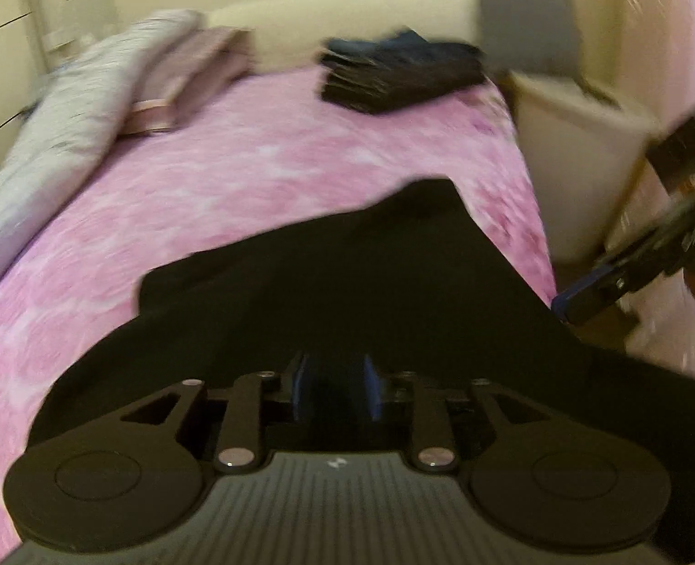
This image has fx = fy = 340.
In this photo, of the pink bed at [233, 177] and point [534, 22], the one closer to the camera is the pink bed at [233, 177].
In this photo, of point [498, 20] and point [282, 220], the one closer to the camera is point [282, 220].
In this photo, of point [546, 95] and point [109, 214], the one closer to the camera is point [109, 214].
In camera coordinates, point [553, 167] has a depth of 29.1 inches.
The distance from the camera to point [157, 62] comes out to 25.6 inches.
